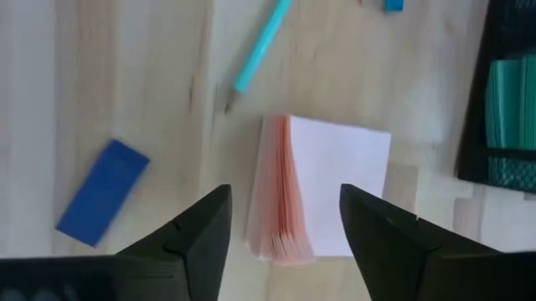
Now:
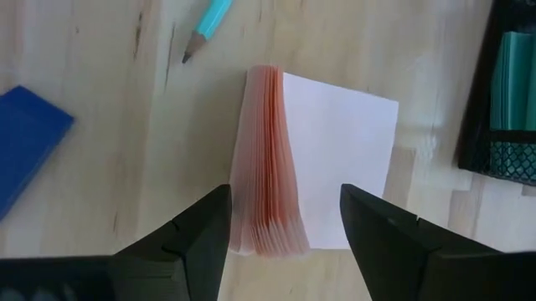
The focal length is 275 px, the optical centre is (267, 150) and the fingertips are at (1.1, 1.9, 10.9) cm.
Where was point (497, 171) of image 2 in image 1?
[495, 182]
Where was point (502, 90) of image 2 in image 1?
[494, 113]
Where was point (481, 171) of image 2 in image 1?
[481, 181]
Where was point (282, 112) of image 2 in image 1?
[290, 150]
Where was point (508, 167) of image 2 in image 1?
[505, 178]
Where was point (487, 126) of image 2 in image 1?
[484, 145]
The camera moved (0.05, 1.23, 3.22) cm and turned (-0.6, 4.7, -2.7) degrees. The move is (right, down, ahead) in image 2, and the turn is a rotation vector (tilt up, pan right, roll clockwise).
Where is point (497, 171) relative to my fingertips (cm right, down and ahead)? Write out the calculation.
Same point in image 1: (495, 182)
Lens distortion: small
Corrected for the turn = (495, 182) rotated by (0.6, -4.7, 2.7) degrees = (457, 187)
Disparity in x = 457 - 497 = -40 px
Pixels from centre = 457 - 267 = 190 px
Depth = (focal length * move right - pixels from centre * move ahead) / disparity = (275 * 0.05 - 190 * 3.22) / (-40) = (13.75 - 611.8) / (-40) = -598.05 / (-40) = 15.0 cm
Right of the camera ≈ 12.8 cm
Down from the camera ≈ 1.2 cm
From the fingertips = (right, down, depth) - fingertips = (12.8, 1.2, 15.0) - (1.1, 1.9, 10.9) = (11.7, -0.7, 4.1) cm
Is that point where the fingertips would close? no
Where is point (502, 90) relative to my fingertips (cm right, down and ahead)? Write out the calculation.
Same point in image 1: (494, 113)
Lens distortion: small
Corrected for the turn = (494, 113) rotated by (0.6, -4.7, 2.7) degrees = (460, 122)
Disparity in x = 460 - 502 = -42 px
Pixels from centre = 460 - 267 = 193 px
Depth = (focal length * move right - pixels from centre * move ahead) / disparity = (275 * 0.05 - 193 * 3.22) / (-42) = (13.75 - 621.46) / (-42) = -607.71 / (-42) = 14.5 cm
Right of the camera ≈ 12.6 cm
Down from the camera ≈ -3.2 cm
From the fingertips = (right, down, depth) - fingertips = (12.6, -3.2, 14.5) - (1.1, 1.9, 10.9) = (11.5, -5.1, 3.6) cm
Is that point where the fingertips would close? no
